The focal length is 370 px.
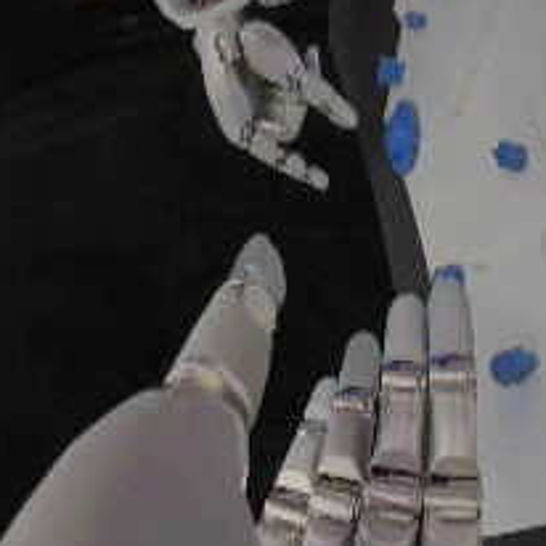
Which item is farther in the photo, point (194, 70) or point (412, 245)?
point (194, 70)

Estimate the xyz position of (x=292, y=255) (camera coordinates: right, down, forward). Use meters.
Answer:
(0.037, -0.026, 0.701)

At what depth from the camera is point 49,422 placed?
0.523 metres

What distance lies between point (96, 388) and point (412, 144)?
545mm

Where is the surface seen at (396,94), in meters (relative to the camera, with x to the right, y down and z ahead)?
(0.118, -0.140, 0.341)

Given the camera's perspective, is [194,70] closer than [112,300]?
No

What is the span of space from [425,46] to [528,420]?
224 mm

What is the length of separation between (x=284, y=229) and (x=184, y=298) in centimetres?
22.5

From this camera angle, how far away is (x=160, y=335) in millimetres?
614

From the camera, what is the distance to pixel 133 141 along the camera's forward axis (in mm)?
873

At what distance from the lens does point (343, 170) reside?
823mm

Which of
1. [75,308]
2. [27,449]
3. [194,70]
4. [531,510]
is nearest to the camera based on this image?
[531,510]

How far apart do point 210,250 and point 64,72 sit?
0.846 m

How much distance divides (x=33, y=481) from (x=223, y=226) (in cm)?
52.3

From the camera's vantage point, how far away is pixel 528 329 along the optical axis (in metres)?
0.169

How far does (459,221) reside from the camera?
23.9 cm

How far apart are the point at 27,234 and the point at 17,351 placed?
25.4 centimetres

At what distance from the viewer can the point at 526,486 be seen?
0.506 feet

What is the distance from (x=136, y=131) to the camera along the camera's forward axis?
0.893 meters

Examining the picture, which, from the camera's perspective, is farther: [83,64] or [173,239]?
[83,64]

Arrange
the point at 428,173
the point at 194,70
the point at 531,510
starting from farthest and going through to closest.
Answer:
the point at 194,70 → the point at 428,173 → the point at 531,510

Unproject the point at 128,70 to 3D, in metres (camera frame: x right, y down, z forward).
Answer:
(-0.411, -0.524, 1.045)

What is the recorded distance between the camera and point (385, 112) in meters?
0.368
